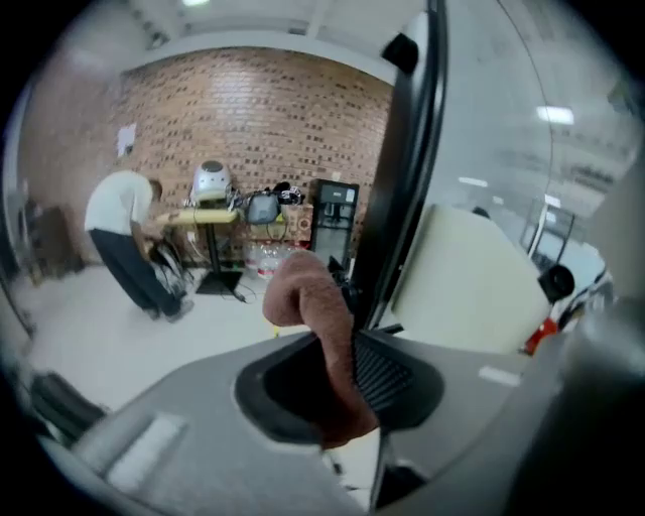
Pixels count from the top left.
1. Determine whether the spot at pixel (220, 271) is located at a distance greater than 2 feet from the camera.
yes
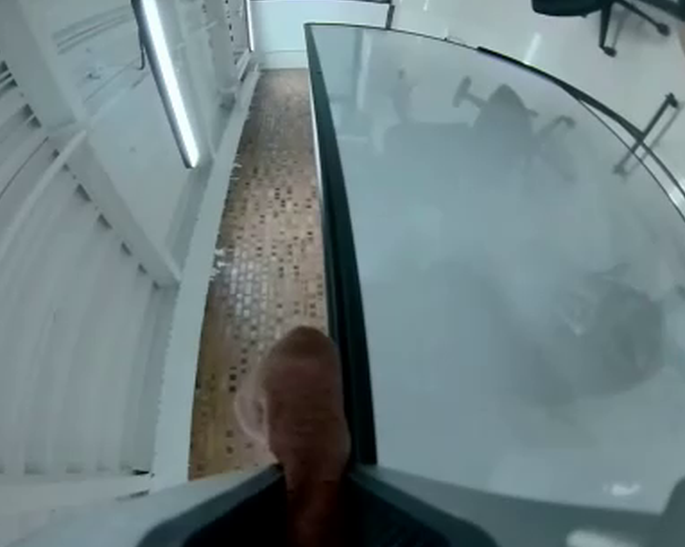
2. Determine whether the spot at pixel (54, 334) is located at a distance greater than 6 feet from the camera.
no
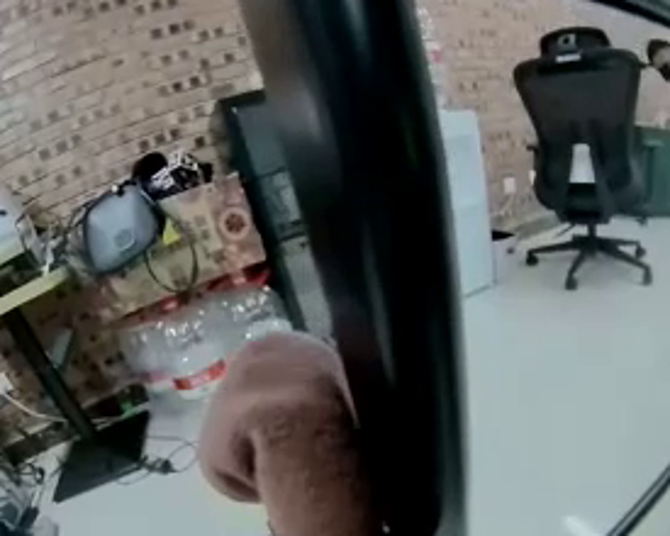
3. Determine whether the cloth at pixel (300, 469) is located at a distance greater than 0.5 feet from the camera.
no
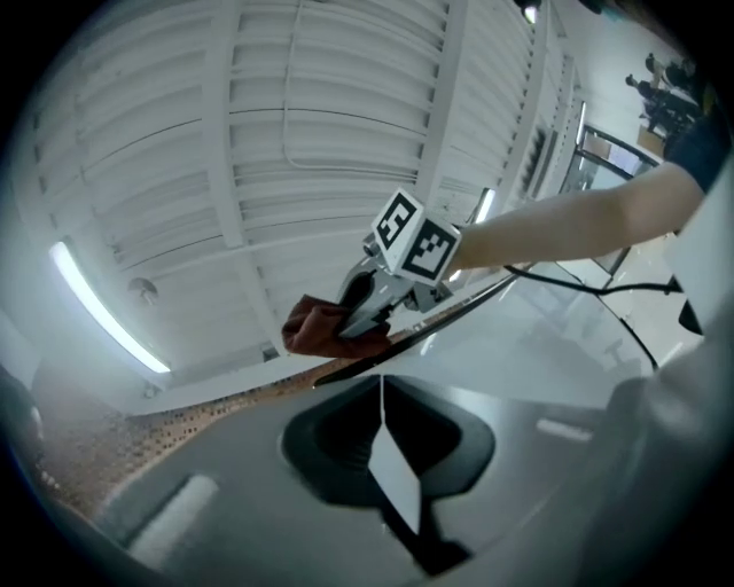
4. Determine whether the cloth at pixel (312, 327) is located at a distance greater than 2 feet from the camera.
no
